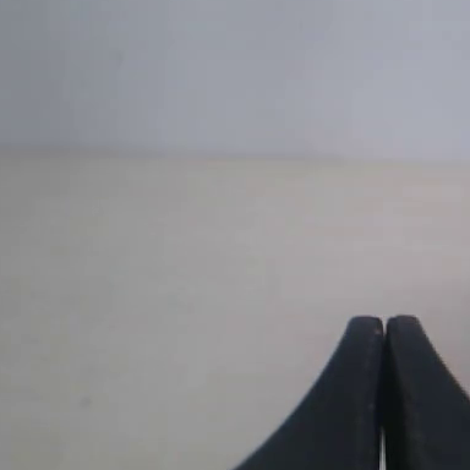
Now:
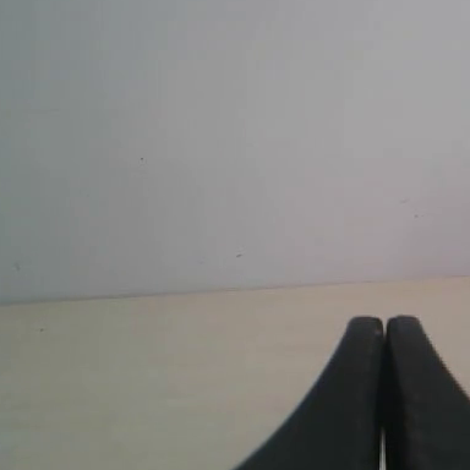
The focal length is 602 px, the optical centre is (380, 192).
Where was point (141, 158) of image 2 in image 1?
[303, 33]
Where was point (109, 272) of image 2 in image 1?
[273, 137]
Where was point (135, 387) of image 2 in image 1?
[299, 249]
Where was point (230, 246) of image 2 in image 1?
[381, 123]
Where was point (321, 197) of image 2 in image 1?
out of view
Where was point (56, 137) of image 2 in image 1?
[229, 9]
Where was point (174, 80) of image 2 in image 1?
out of view
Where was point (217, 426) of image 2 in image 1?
[369, 295]
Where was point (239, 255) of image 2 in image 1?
[389, 132]
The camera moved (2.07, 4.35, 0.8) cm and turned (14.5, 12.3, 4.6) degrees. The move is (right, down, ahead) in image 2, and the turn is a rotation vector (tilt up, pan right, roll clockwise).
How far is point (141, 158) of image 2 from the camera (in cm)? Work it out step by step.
In image 1: (303, 33)
Lens distortion: small
Corrected for the turn = (303, 33) rotated by (-14.5, -12.3, -4.6) degrees = (163, 197)
Shift in y = 197 − 158 = 39 px
Pixels from centre = 197 − 192 = 5 px
Depth = (focal length × move down − pixels from centre × move ahead) ÷ shift = (602 × 4.35 − 5 × 0.8) ÷ 39 = (2618.7 − 4) ÷ 39 = 2614.7 ÷ 39 = 67.0 cm
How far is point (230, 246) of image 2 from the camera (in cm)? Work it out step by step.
In image 1: (381, 123)
Lens distortion: small
Corrected for the turn = (381, 123) rotated by (-14.5, -12.3, -4.6) degrees = (250, 282)
Shift in y = 282 − 246 = 36 px
Pixels from centre = 282 − 192 = 90 px
Depth = (focal length × move down − pixels from centre × move ahead) ÷ shift = (602 × 4.35 − 90 × 0.8) ÷ 36 = (2618.7 − 72) ÷ 36 = 2546.7 ÷ 36 = 70.7 cm
